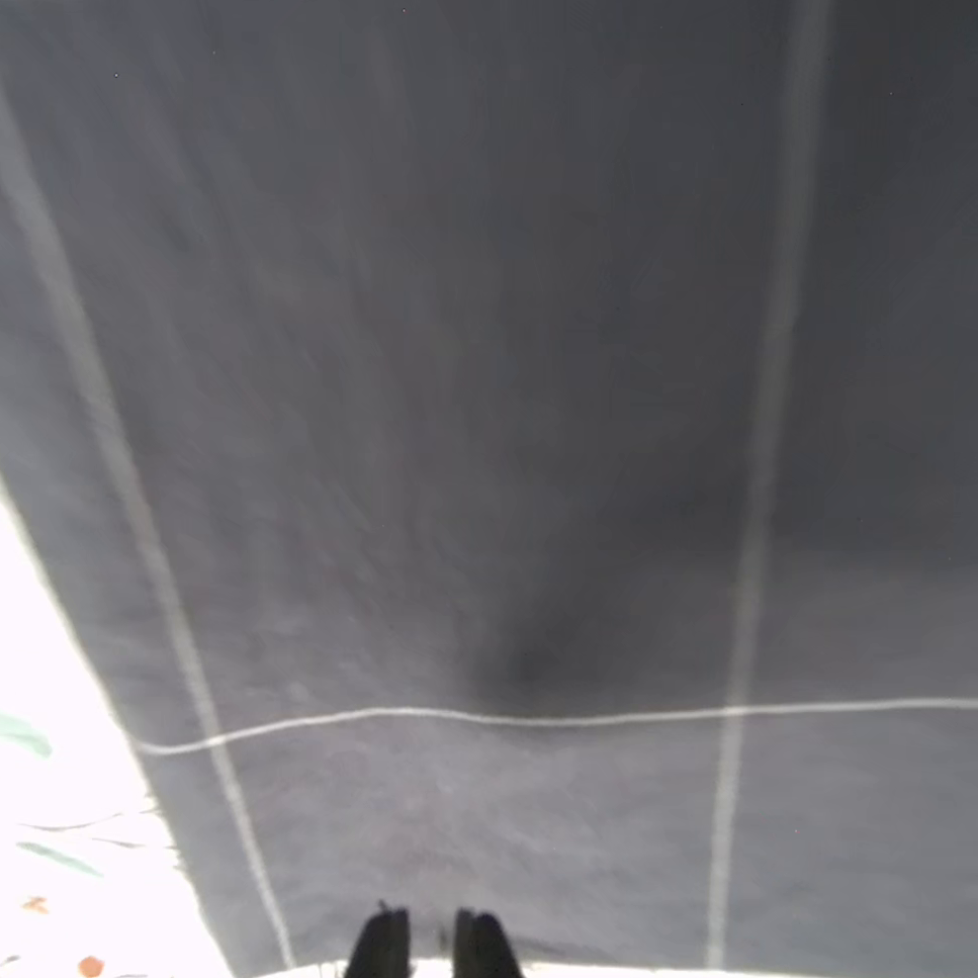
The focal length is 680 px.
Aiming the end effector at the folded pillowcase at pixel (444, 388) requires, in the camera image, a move up.
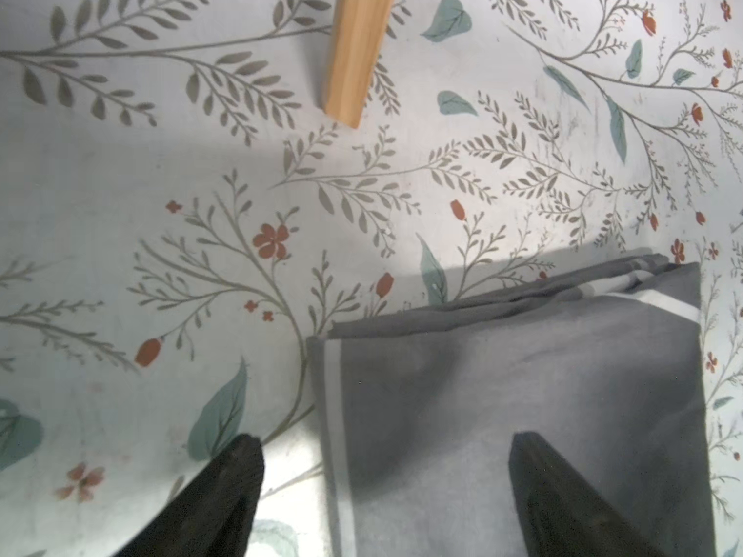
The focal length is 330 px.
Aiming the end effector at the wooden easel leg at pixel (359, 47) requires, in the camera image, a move up.
